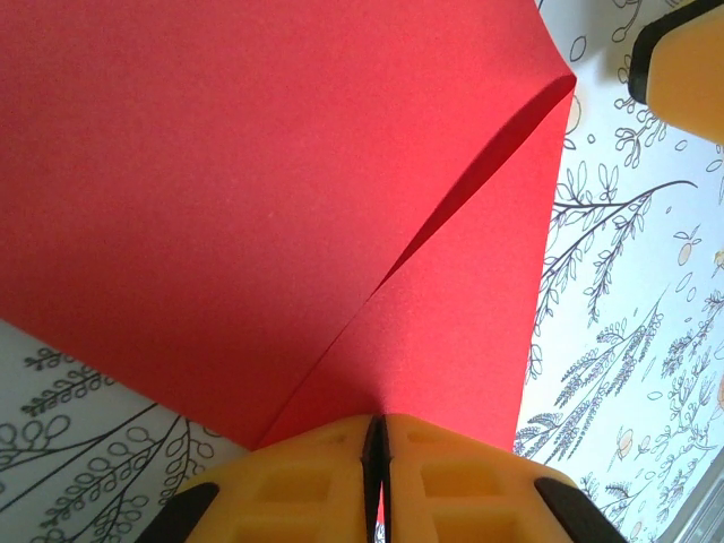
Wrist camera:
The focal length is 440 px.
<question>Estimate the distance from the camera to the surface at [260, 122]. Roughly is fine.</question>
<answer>64 mm.</answer>
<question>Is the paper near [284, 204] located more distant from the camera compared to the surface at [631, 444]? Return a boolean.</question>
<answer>False</answer>
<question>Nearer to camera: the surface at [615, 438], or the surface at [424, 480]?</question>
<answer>The surface at [424, 480] is nearer.</answer>
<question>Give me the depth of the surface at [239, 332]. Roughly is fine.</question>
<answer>Approximately 70 mm.</answer>
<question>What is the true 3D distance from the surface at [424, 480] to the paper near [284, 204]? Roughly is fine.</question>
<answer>Looks like 49 mm.</answer>
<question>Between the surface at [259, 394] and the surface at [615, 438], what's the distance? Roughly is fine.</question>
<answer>~149 mm</answer>
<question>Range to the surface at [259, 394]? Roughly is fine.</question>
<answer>About 75 mm.</answer>
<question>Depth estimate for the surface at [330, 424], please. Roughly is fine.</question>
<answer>Close to 83 mm.</answer>
